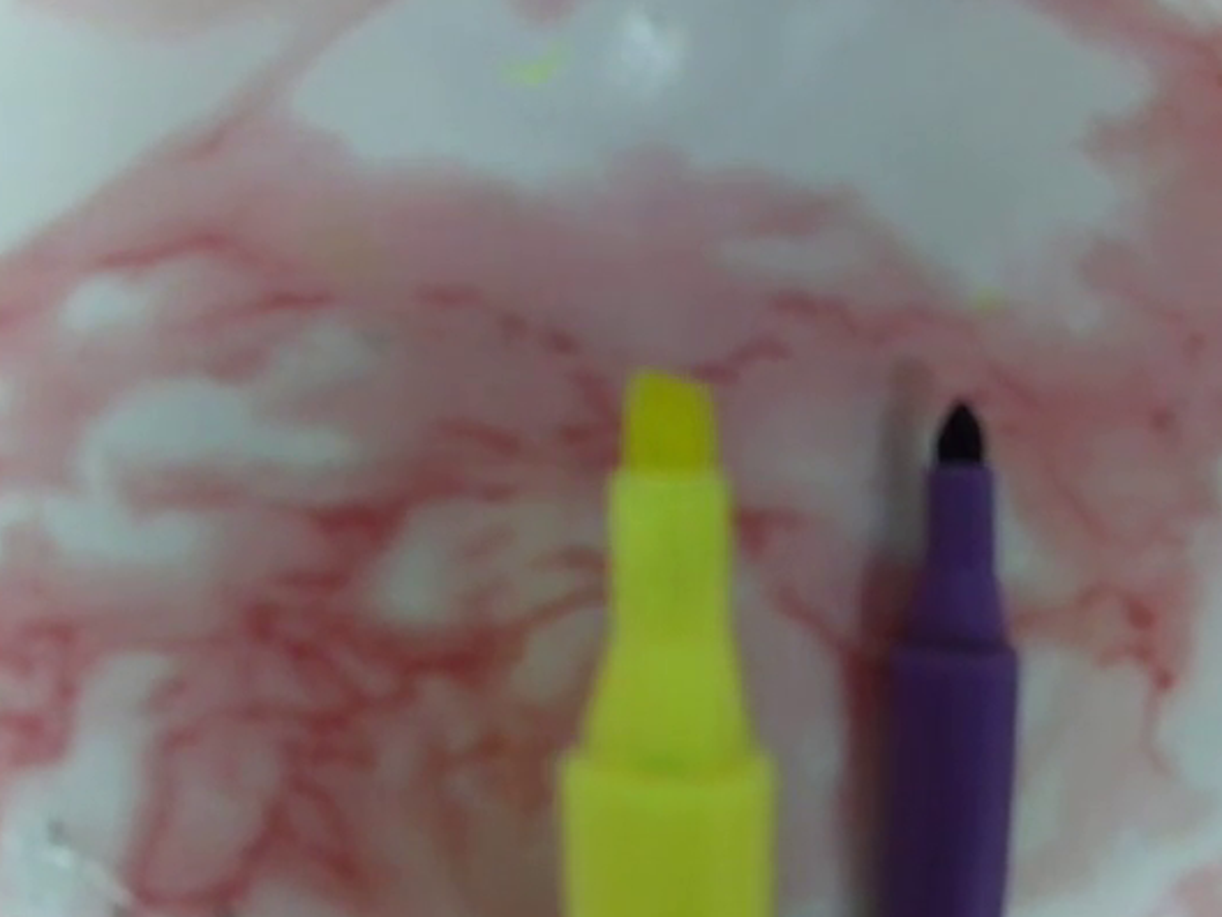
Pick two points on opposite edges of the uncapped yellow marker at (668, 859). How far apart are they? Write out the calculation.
Physical size: about 1.5 cm
Endpoints: (562, 859), (772, 859)
Apparent size = 772 - 562 = 210 px
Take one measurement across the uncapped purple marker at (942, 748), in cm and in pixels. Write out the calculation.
Physical size: about 1.4 cm
Endpoints: (885, 745), (1015, 753)
Apparent size = sqrt((1015 - 885)^2 + (753 - 745)^2) = 130 px
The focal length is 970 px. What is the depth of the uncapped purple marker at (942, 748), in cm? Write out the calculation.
Depth = focal length * physical size / apparent size = 970 * 1.4 / 130 = 10.4 cm
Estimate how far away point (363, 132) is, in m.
0.087
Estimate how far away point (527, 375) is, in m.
0.094
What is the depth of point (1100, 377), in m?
0.113
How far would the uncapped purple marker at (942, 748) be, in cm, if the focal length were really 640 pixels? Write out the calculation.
Depth = focal length * physical size / apparent size = 640 * 1.4 / 130 = 6.9 cm
